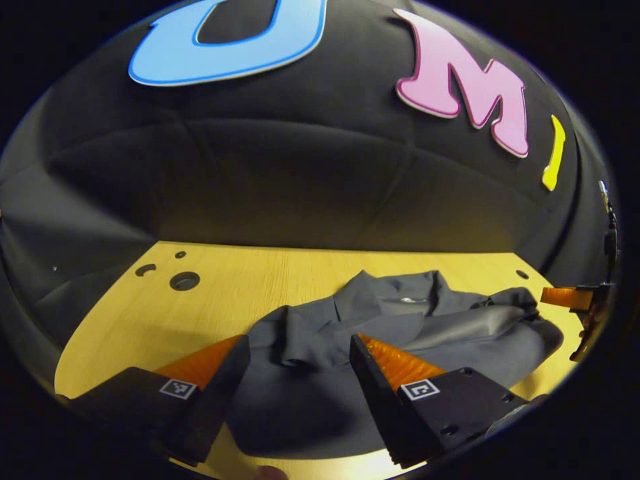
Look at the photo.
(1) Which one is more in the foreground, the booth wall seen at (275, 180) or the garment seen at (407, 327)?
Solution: The garment.
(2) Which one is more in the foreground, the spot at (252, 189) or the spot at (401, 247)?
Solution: The spot at (252, 189).
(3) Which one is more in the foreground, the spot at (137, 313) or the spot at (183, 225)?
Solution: The spot at (137, 313).
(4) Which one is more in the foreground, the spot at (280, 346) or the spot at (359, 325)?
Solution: The spot at (280, 346).
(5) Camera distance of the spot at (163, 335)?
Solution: 7.6in.
